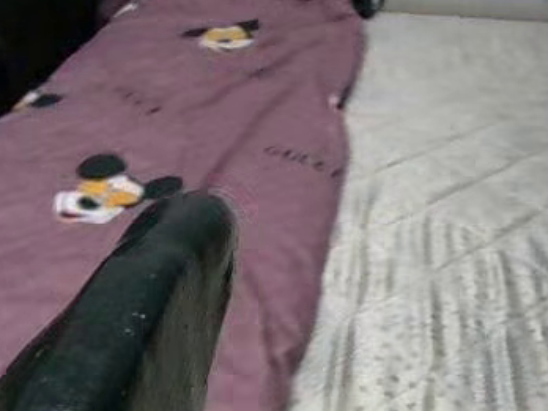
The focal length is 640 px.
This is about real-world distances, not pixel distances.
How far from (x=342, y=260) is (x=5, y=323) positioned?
1.005 ft

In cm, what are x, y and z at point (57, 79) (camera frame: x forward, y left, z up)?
(98.7, 31.2, 18.4)

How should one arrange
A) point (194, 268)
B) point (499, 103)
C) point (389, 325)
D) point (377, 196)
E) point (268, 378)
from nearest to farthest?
point (194, 268) < point (268, 378) < point (389, 325) < point (377, 196) < point (499, 103)

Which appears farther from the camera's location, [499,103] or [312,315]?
[499,103]

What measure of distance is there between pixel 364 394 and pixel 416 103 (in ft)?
1.817

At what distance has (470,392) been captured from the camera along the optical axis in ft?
1.664

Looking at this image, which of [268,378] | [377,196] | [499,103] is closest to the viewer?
[268,378]

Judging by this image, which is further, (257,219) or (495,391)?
(257,219)

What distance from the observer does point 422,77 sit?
1032 mm

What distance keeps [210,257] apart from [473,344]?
50.8 cm

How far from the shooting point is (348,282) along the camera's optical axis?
0.627 m

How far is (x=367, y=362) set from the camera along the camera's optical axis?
54.1cm

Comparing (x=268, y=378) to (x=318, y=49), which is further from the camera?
(x=318, y=49)

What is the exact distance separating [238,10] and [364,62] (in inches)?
10.34

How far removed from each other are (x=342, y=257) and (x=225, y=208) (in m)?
0.565

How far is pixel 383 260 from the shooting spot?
0.652m

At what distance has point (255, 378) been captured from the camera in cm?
48.3

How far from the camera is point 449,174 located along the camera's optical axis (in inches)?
30.84

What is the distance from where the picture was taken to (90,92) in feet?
3.105

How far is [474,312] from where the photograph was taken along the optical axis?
0.582 m

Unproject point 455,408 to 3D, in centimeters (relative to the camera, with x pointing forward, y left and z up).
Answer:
(49.5, -14.3, -16.1)

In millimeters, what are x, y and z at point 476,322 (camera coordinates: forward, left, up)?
(572, -185, -107)

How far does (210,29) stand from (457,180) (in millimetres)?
555
